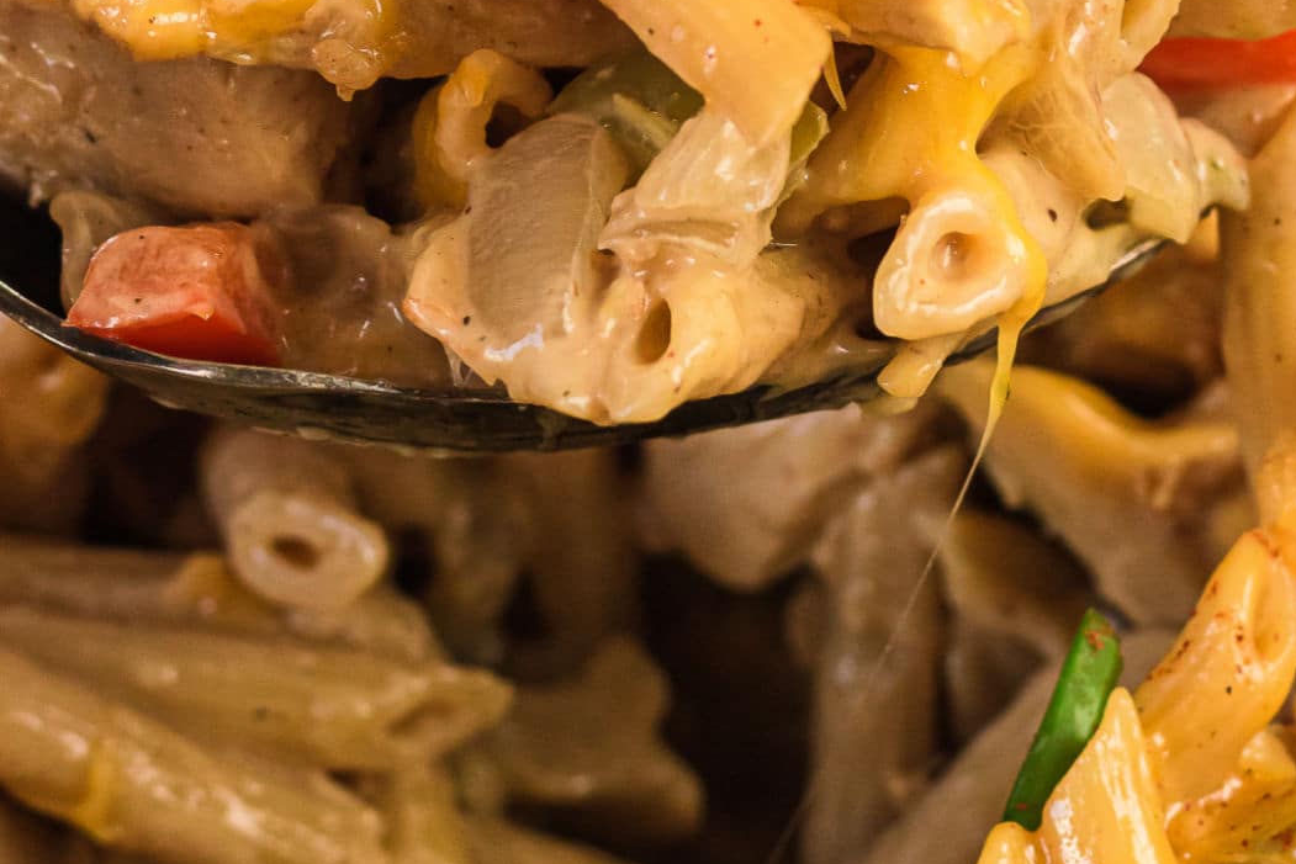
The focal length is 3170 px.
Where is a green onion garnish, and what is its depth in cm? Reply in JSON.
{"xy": [1068, 716], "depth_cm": 23.8}
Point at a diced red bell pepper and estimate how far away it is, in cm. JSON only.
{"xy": [1265, 53], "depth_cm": 25.0}
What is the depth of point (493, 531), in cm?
28.6
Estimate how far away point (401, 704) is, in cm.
26.3
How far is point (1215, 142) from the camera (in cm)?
24.6
